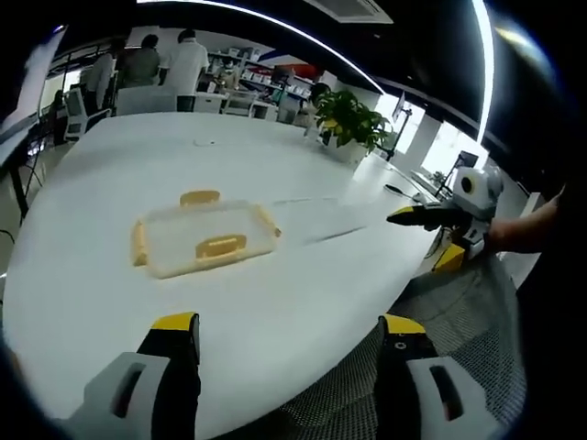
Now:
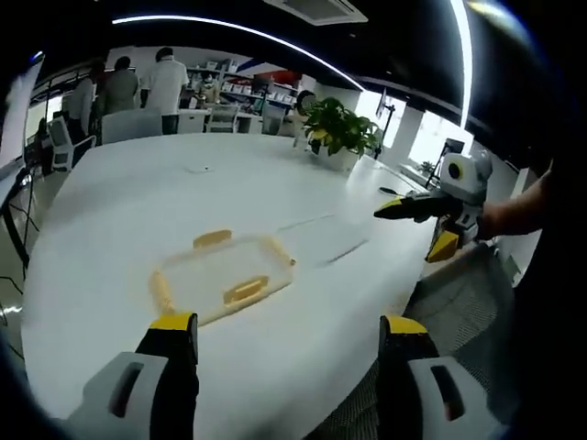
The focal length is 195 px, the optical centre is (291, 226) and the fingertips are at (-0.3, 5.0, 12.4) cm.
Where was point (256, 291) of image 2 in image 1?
[231, 249]
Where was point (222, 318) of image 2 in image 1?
[193, 273]
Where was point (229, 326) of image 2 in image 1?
[197, 282]
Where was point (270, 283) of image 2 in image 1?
[248, 246]
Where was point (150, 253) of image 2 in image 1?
[141, 208]
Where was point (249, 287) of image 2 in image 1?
[223, 243]
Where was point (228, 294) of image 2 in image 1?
[200, 247]
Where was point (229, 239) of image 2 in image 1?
[217, 201]
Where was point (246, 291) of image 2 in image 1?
[220, 248]
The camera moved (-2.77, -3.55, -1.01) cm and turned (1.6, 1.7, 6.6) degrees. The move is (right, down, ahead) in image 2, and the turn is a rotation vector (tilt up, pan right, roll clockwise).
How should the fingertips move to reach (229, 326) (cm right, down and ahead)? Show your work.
Match in image 1: (197, 282)
Lens distortion: large, but it has little effect on this depth
With the camera's turn undone = (197, 282) rotated by (-1.6, -1.7, -6.6) degrees = (196, 300)
Shift in x = 196 - 229 = -33 px
Pixels from centre = 196 - 291 = -95 px
Depth = (focal length × move right - pixels from centre × move ahead) / shift = (195 × (-2.77) - (-95) × (-1.01)) / (-33) = (-540.15 - 95.95) / (-33) = -636.1 / (-33) = 19.3 cm
Right of the camera ≈ -7.0 cm
Down from the camera ≈ 11.4 cm
From the fingertips = (right, down, depth) - fingertips = (-7.0, 11.4, 19.3) - (-0.3, 5.0, 12.4) = (-6.7, 6.4, 6.9) cm
Between the fingers? no
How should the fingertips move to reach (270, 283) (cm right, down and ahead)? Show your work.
Match in image 1: (248, 246)
Lens distortion: too large to triangulate
Estimated depth ≈ 25.3 cm
Right of the camera ≈ -2.8 cm
Down from the camera ≈ 7.7 cm
From the fingertips = (right, down, depth) - fingertips = (-2.8, 7.7, 25.3) - (-0.3, 5.0, 12.4) = (-2.5, 2.7, 12.9) cm
Between the fingers? no
